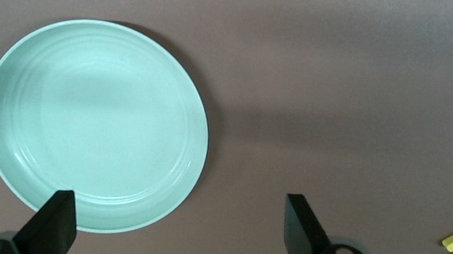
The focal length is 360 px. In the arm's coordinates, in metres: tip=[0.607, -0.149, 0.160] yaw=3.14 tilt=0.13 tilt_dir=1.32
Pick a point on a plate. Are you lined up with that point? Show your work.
Plate: at (93, 113)
Going straight down, the gripper lands at: (196, 113)
Offset right in the image ≈ -0.097 m
Offset up in the image ≈ -0.005 m
Image right, in the arm's axes = (cos(yaw), sin(yaw)) = (cos(3.14), sin(3.14)) = (-1.000, 0.002)
Image up, in the arm's axes = (-sin(yaw), cos(yaw)) = (-0.002, -1.000)
Move = offset right * image right + offset up * image up = -0.097 * (-1.000, 0.002) + (-0.005) * (-0.002, -1.000) = (0.097, 0.005) m
New position = tip + move = (0.607, -0.149) + (0.097, 0.005) = (0.704, -0.144) m
Distance to move = sqrt(0.097^2 + 0.005^2) = 0.097 m
Lined up (within 0.02 m)? 0.097 >= 0.02, so no
